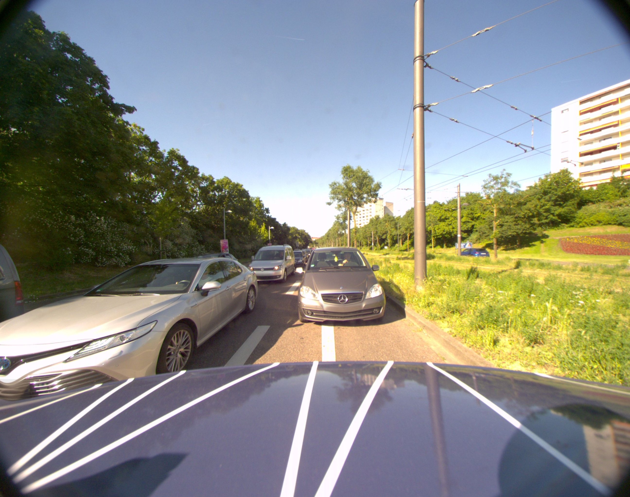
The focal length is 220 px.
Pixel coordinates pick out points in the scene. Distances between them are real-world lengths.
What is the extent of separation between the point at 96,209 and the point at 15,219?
16.6ft

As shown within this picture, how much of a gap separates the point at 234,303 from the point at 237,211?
26.5 m

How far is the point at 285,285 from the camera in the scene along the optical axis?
1034cm

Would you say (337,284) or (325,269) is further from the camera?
(325,269)

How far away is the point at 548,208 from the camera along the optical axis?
34.9 meters

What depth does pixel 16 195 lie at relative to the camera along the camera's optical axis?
29.2ft

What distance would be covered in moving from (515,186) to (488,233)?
21382mm

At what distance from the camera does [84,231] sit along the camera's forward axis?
46.9 feet

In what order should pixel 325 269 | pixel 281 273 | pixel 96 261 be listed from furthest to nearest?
pixel 96 261, pixel 281 273, pixel 325 269

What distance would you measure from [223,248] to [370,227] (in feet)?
142

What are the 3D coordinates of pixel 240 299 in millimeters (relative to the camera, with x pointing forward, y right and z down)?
(4840, -1659, 1061)

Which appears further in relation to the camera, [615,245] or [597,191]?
[597,191]

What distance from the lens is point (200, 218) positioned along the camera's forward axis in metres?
27.7

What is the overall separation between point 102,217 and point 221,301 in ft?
62.1

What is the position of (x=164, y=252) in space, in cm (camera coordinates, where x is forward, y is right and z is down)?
(1914, -1314, 13)

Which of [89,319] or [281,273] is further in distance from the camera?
[281,273]

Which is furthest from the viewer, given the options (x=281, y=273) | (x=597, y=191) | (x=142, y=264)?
(x=597, y=191)

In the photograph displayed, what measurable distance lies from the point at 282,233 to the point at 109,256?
4525 cm

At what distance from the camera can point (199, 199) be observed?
2625cm

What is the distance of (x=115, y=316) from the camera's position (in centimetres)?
272

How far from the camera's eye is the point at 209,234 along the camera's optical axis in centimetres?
2803

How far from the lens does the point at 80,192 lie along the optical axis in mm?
9952

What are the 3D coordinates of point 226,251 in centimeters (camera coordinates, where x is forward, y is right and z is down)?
(2502, -1020, 6)
